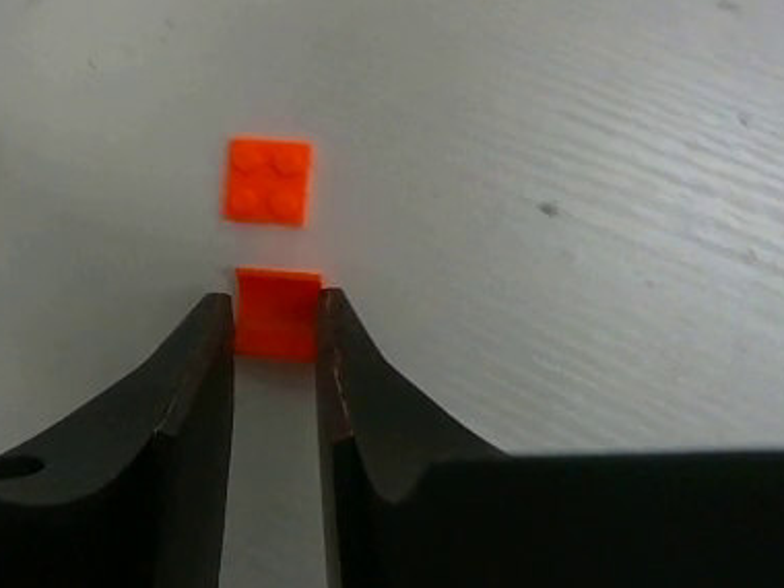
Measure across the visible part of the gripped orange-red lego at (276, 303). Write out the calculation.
True size ~ 1.7 cm
Edges: (271, 359), (279, 271)
Apparent size = sqrt((279 - 271)**2 + (359 - 271)**2) = 88 px
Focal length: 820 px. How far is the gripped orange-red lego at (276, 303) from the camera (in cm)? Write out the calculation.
Distance from the camera = focal length * true size / apparent size = 820 * 1.7 / 88 = 15.8 cm
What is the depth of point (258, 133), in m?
0.16
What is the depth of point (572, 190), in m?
0.15
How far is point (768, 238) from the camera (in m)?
0.14
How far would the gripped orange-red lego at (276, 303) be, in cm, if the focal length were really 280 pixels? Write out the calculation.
Distance from the camera = focal length * true size / apparent size = 280 * 1.7 / 88 = 5.4 cm
